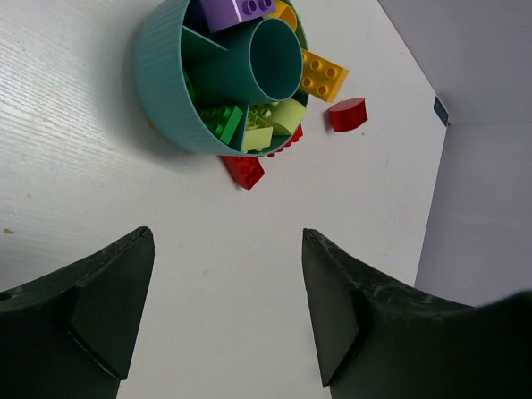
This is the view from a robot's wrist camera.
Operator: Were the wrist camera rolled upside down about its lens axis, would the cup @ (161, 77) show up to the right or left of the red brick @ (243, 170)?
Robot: Right
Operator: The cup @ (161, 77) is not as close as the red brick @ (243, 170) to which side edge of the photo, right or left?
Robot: Right
